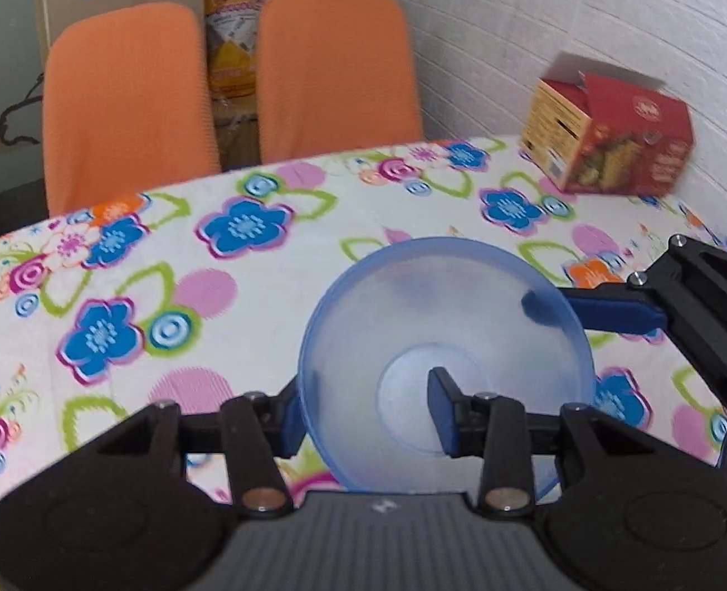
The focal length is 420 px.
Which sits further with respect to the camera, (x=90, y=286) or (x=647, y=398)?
(x=90, y=286)

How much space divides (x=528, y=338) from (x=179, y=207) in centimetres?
36.1

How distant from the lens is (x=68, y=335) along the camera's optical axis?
272 mm

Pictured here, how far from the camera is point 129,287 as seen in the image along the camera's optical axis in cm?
31.2

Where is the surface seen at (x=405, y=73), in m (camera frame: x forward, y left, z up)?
(0.852, -0.090, 0.506)

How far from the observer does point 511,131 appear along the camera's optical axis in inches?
32.52

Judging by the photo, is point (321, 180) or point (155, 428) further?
point (321, 180)

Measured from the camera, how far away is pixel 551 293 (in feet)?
0.443

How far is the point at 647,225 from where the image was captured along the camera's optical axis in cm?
44.9

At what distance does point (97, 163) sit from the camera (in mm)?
672

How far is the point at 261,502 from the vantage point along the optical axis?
0.061 metres

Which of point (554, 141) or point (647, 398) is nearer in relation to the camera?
point (647, 398)

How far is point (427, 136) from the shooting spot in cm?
112.7

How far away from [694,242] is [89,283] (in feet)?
1.361

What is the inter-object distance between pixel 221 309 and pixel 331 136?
659 millimetres

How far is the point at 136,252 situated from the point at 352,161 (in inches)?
10.28

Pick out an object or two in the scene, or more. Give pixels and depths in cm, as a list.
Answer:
- bowl (445, 353): 15.1 cm
- floral table (151, 297): 30.8 cm

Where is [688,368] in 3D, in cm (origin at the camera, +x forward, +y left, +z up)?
(29.9, -30.5, -7.4)
